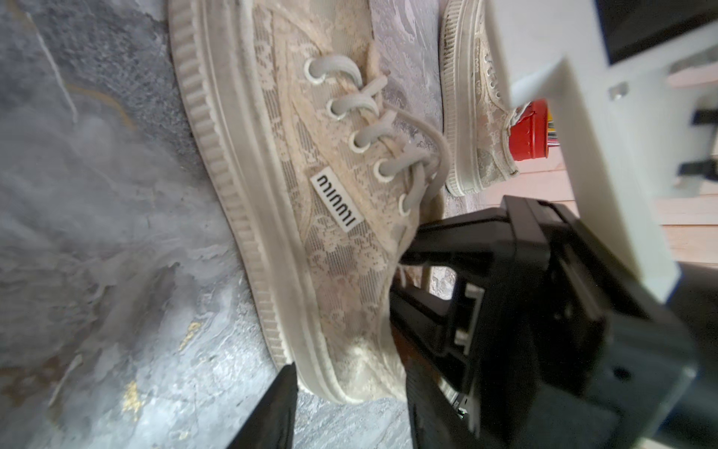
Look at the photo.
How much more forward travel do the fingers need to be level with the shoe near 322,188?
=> 34 millimetres
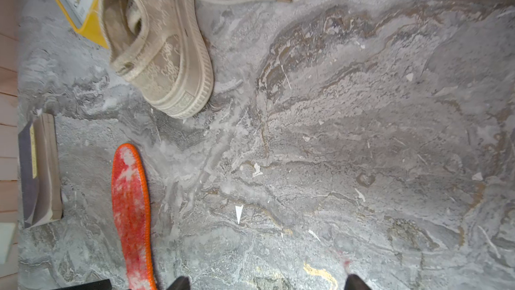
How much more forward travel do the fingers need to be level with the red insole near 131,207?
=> 172 millimetres
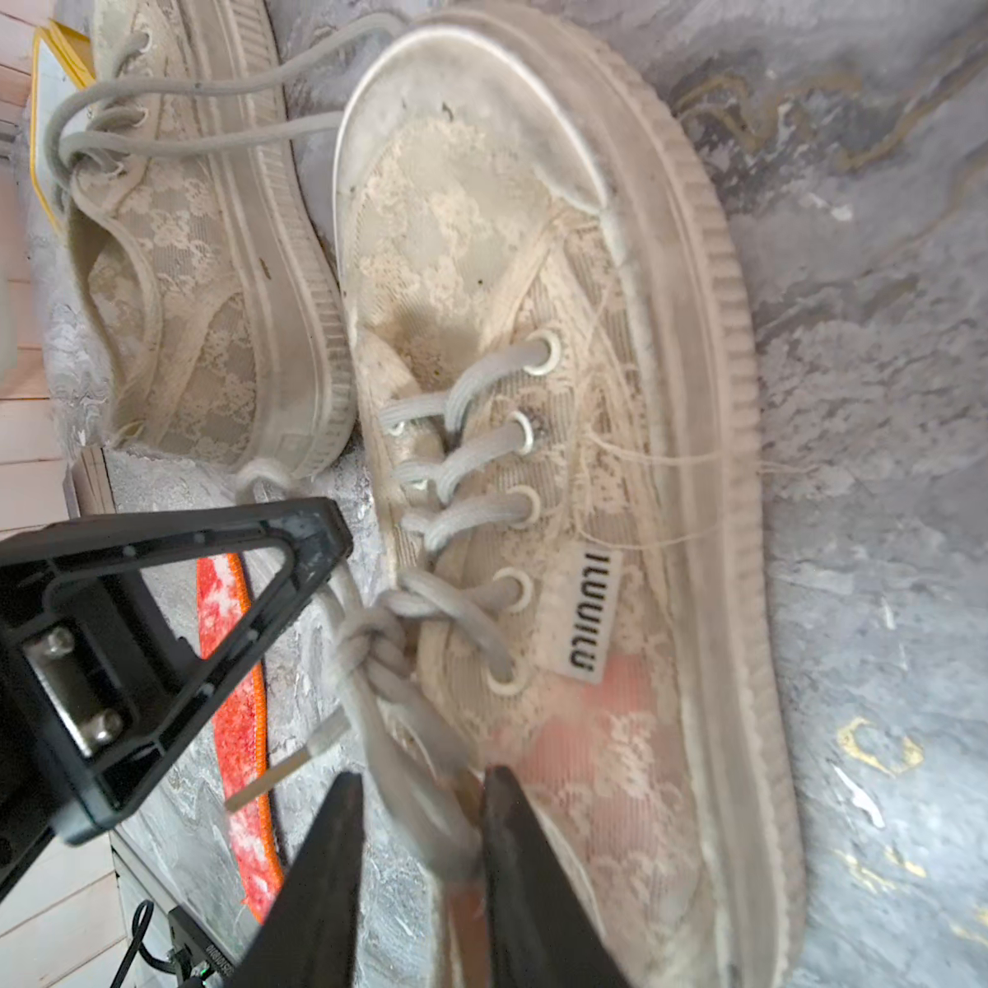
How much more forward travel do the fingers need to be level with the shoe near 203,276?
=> 146 millimetres
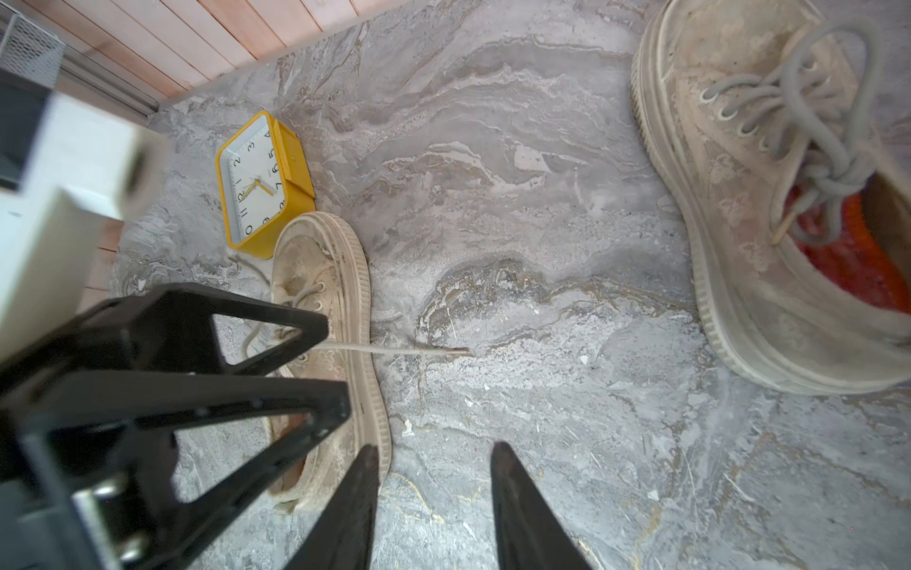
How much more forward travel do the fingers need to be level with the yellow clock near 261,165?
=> 333 millimetres
